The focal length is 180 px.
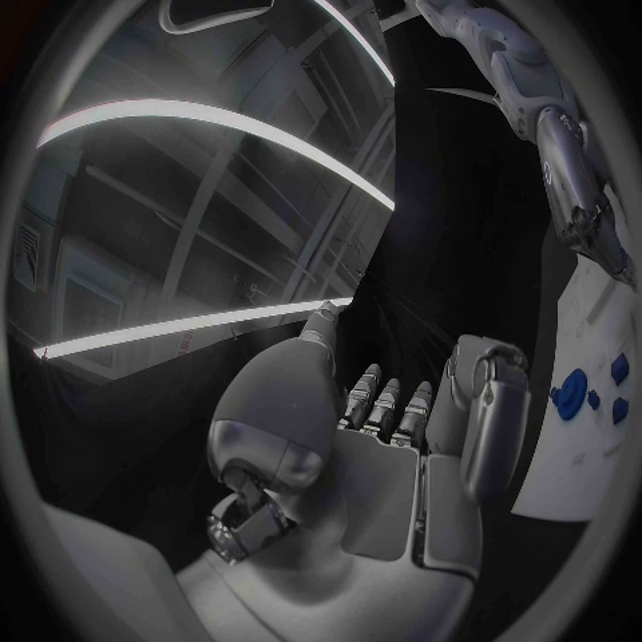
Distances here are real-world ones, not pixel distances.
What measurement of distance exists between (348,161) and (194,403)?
3.036 meters

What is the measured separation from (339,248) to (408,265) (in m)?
1.961

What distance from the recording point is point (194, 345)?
6.338ft

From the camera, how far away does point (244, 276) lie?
2254 mm

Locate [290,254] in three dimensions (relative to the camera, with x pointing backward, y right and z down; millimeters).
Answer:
(-2588, -488, -809)

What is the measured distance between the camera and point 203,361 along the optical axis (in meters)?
0.774

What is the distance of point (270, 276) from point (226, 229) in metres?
0.842

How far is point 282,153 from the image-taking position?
1.878m

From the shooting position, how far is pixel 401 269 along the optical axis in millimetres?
1373

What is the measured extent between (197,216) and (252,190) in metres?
0.713

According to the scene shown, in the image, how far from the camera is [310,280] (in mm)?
2994

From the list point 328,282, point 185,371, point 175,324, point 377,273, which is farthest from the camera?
point 328,282

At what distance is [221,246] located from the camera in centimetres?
187.3

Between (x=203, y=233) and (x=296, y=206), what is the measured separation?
1259 millimetres

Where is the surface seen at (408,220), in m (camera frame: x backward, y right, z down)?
(-1.293, 0.693, -0.672)

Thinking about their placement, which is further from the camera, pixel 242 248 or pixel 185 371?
pixel 242 248

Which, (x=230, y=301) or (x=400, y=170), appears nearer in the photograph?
(x=400, y=170)

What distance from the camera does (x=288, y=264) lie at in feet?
8.572

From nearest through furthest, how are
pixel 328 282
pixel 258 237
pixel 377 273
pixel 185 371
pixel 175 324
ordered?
pixel 185 371 < pixel 175 324 < pixel 377 273 < pixel 258 237 < pixel 328 282

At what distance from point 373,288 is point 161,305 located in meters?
2.168

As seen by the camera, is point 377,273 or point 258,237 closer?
point 377,273

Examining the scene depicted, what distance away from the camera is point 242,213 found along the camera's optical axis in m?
1.888

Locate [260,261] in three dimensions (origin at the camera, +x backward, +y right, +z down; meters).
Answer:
(-2.315, -0.863, -0.667)
